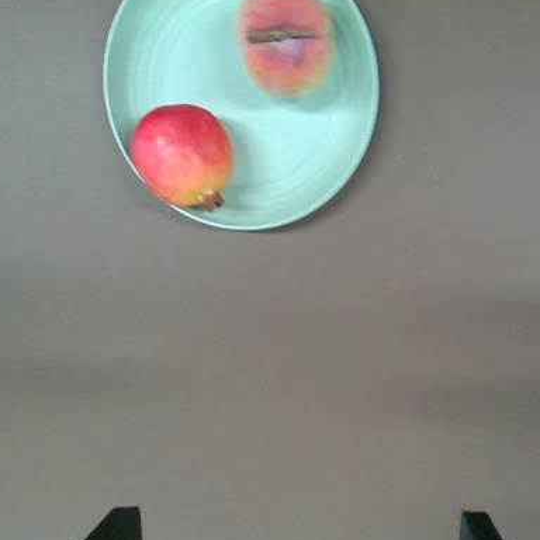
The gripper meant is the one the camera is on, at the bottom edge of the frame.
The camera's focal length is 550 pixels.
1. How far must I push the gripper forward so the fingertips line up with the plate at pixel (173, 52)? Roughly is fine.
That'd be 33 centimeters.
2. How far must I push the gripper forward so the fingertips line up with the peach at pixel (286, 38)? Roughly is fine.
That'd be 26 centimeters.
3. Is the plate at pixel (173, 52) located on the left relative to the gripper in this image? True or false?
True.
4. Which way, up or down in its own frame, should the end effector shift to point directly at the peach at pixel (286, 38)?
To aim directly at the peach at pixel (286, 38), the end effector must shift, in its own frame, up.
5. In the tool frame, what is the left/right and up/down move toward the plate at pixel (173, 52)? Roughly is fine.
It's 13 centimeters to the left and 26 centimeters up.
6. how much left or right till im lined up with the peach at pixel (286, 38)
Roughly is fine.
My estimate is 3 centimeters to the left.
